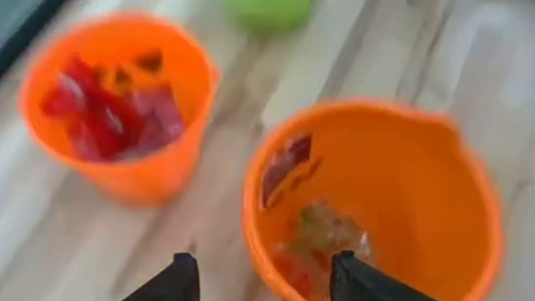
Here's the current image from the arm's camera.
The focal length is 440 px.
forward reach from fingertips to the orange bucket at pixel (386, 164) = 9.3 inches.
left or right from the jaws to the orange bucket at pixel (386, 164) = Right.
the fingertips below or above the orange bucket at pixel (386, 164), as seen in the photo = Below.
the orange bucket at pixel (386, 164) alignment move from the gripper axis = Right 4.5 inches; down 1.5 inches.
